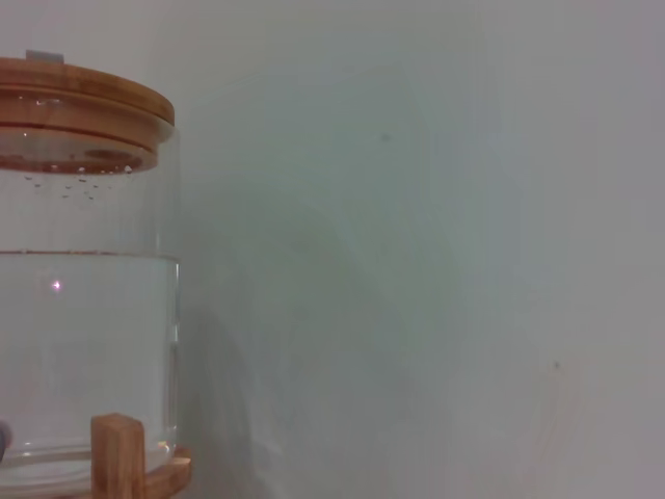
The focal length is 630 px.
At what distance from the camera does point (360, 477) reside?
0.433 metres

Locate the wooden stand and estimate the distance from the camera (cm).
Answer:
(117, 455), 30.7 cm

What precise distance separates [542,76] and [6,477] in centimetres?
37.2

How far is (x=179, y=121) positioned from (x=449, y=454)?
0.332m

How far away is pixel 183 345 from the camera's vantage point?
1.667 ft

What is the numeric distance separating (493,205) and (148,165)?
0.211m

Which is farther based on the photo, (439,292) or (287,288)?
(287,288)

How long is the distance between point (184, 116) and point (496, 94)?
25.4 centimetres

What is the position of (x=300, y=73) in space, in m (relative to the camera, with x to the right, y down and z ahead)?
(-0.029, -0.132, 0.464)

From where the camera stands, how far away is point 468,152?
403mm

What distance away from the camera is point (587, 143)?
1.219 ft

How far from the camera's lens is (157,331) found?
1.189ft

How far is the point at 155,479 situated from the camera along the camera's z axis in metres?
0.338

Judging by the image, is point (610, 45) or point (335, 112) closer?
point (610, 45)

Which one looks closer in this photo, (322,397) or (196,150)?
(322,397)

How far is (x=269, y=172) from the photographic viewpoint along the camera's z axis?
0.473 meters

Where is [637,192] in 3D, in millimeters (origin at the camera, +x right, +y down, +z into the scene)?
(168, -34, 359)

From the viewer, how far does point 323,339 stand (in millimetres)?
448
